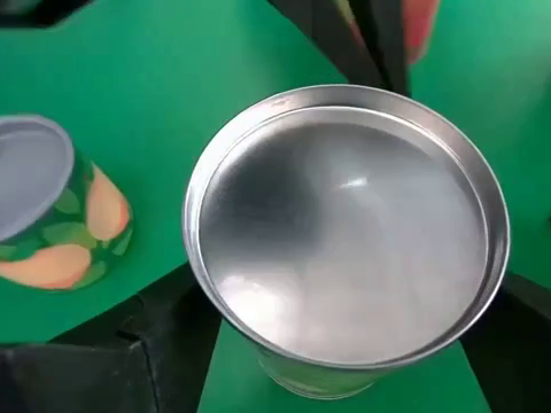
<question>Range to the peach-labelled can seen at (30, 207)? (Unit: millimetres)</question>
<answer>162 millimetres</answer>
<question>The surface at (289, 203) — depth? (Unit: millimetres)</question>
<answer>84 millimetres</answer>
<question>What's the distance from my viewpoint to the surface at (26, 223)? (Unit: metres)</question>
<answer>0.153 metres</answer>
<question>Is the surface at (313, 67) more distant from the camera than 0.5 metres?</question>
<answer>no</answer>
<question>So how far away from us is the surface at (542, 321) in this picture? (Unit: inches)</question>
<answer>2.5 inches</answer>
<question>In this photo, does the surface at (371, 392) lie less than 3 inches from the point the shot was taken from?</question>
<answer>no</answer>
